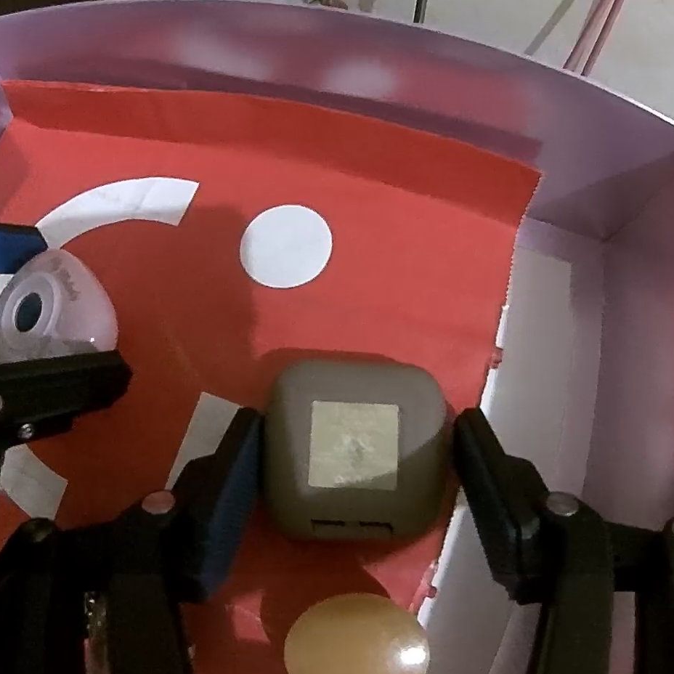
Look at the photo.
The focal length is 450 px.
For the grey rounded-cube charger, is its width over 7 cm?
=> nope
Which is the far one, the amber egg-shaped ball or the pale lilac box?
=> Of the pair the amber egg-shaped ball and the pale lilac box, the one farther out is the pale lilac box.
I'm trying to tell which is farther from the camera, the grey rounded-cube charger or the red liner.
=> For the grey rounded-cube charger versus the red liner, the deeper object is the red liner.
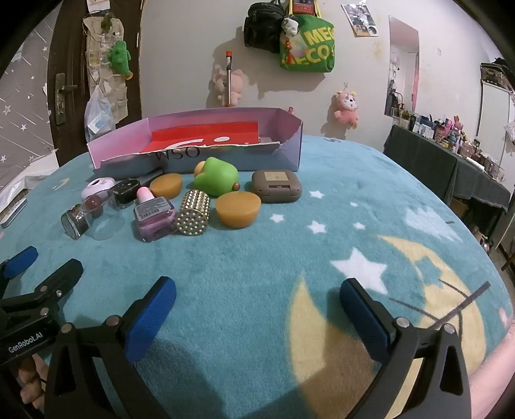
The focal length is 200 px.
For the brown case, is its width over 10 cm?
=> nope
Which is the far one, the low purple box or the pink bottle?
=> Of the pair the low purple box and the pink bottle, the one farther out is the low purple box.
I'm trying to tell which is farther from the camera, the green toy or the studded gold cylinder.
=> For the green toy versus the studded gold cylinder, the deeper object is the green toy.
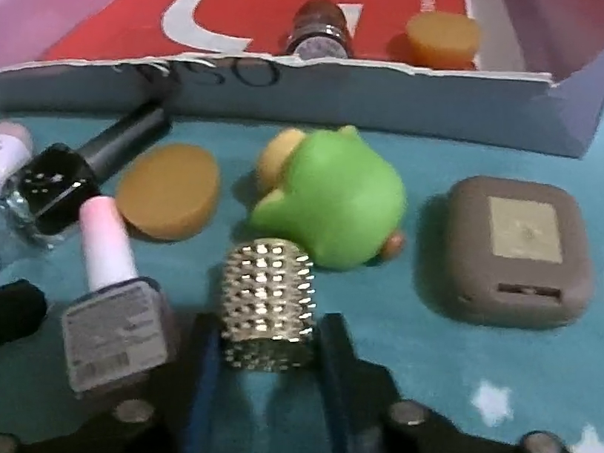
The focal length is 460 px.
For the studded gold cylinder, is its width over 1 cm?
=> yep
